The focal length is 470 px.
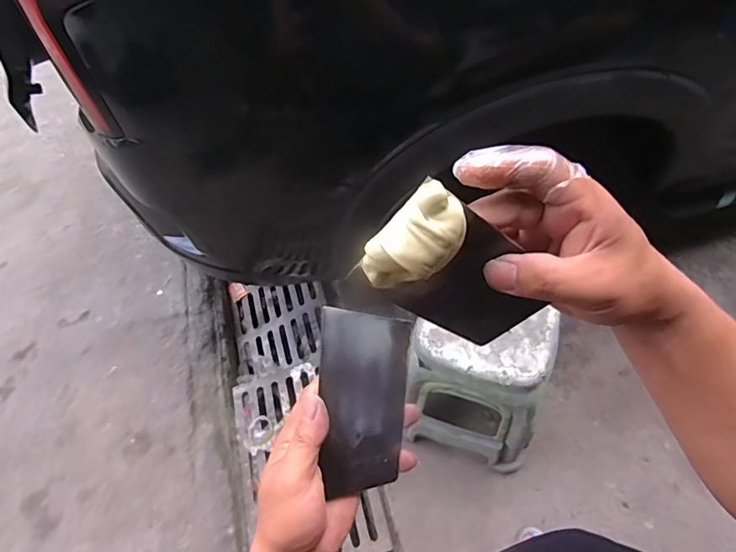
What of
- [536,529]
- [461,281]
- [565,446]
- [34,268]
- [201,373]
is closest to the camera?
[461,281]

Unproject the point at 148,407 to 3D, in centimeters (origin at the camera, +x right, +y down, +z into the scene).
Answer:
(-69.4, 41.6, 148.5)

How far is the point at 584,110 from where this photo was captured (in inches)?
36.17

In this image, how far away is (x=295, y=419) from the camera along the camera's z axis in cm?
32.7

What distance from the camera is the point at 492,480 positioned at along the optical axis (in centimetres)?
132.9

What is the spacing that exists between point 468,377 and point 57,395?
1.338 m

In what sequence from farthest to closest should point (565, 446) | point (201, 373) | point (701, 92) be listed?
1. point (201, 373)
2. point (565, 446)
3. point (701, 92)

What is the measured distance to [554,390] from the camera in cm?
143.4

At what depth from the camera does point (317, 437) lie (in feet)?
1.028

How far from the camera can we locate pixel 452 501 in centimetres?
131.9

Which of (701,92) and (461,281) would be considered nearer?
(461,281)

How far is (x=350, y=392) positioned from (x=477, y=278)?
5.18 inches

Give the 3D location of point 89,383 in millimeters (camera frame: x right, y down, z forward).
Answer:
(-923, 356, 1557)

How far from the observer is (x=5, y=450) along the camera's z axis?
58.05 inches

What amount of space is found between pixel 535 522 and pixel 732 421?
116.5cm

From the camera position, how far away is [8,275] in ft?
6.007

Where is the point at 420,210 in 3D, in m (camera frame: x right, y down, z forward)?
(0.024, -0.030, 0.214)

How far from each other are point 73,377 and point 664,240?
1979 millimetres

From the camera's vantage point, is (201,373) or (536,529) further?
(201,373)

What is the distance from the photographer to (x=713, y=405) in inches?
11.09

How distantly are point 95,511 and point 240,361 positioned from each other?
614mm

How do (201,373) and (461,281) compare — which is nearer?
(461,281)

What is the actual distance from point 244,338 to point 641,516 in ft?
4.500
